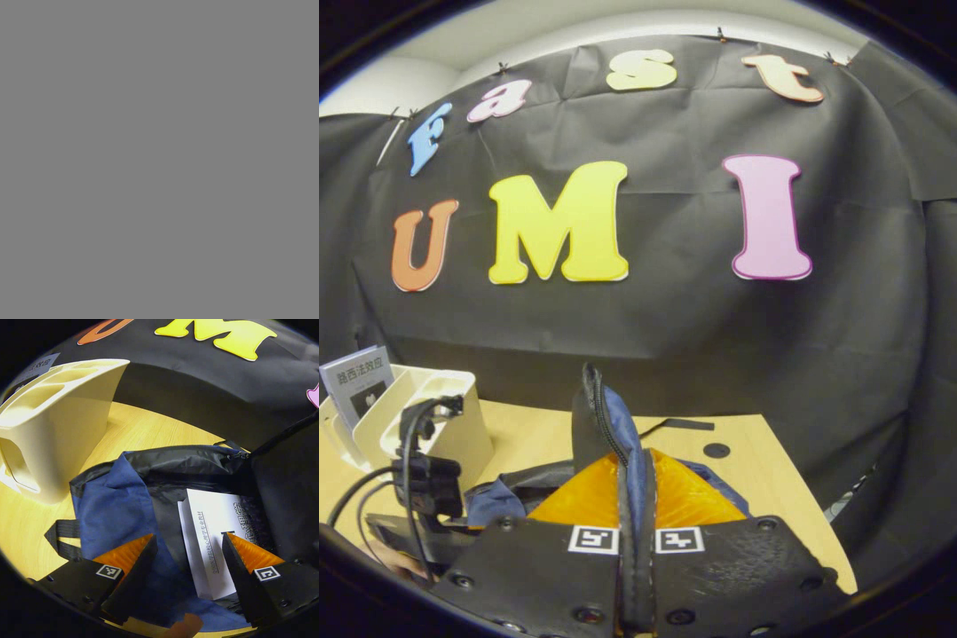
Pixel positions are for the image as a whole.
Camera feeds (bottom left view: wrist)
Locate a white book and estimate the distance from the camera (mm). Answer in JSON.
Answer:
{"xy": [214, 518], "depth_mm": 157}

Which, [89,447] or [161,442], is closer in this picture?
[89,447]

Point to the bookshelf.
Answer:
[54,421]

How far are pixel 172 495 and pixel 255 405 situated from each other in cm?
41.3

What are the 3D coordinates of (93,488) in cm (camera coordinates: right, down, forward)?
(-8.0, 1.3, 15.7)

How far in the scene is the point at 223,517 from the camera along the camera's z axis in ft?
0.52

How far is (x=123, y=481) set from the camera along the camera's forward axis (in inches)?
6.74

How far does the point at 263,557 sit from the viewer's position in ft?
0.23

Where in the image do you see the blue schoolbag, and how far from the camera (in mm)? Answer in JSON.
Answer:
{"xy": [112, 505], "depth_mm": 156}

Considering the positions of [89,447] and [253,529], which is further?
[89,447]

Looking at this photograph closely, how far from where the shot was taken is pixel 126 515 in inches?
6.13

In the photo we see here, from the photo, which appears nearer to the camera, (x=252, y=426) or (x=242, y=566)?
(x=242, y=566)

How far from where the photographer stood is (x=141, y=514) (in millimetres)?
165

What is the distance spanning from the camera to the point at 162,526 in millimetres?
172

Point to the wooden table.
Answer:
(19, 527)

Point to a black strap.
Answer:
(61, 532)

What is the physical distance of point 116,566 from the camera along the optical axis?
0.08 metres

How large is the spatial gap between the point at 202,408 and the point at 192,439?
0.439ft

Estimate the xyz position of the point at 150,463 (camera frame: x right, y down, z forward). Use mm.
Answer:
(-13, -23, 186)

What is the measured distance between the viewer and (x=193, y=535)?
14.7 centimetres

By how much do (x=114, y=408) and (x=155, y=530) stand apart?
16.29 inches

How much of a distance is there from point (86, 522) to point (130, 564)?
3.07 inches
